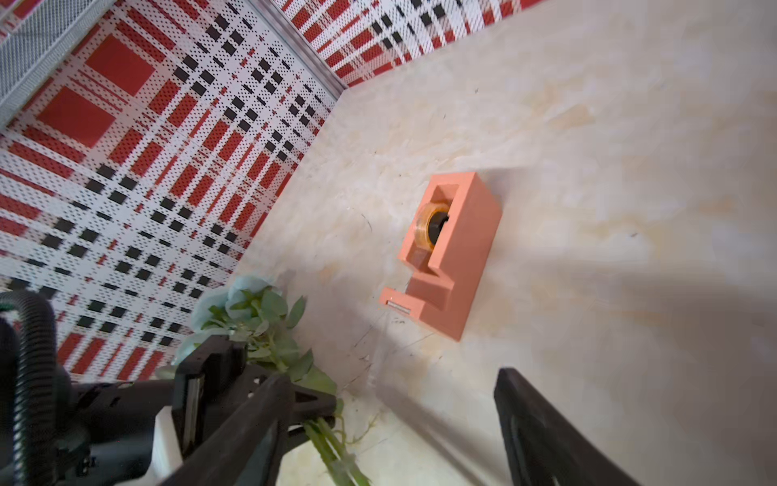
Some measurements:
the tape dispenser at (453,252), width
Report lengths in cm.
I'd put it at 7.0 centimeters.
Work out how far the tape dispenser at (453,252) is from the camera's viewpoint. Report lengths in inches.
Its depth is about 7.9 inches.
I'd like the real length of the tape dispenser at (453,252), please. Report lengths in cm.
Probably 11.5 centimeters.
